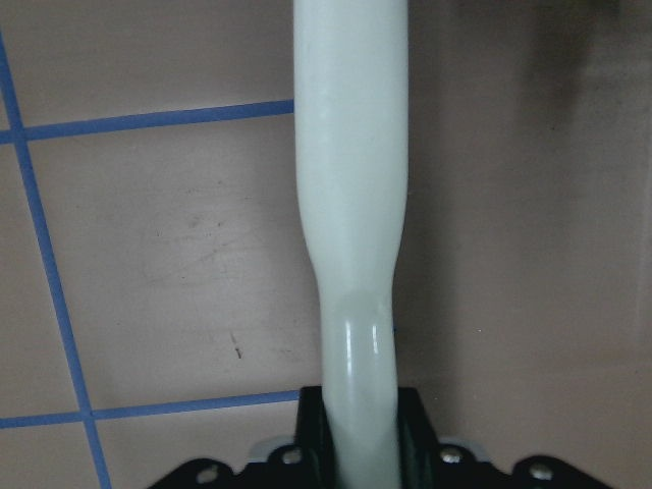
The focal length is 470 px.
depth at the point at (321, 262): 6.2 inches.
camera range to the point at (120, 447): 16.5 inches.
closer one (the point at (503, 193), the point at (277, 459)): The point at (277, 459).
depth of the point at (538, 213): 14.8 inches.
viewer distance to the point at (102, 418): 16.2 inches.
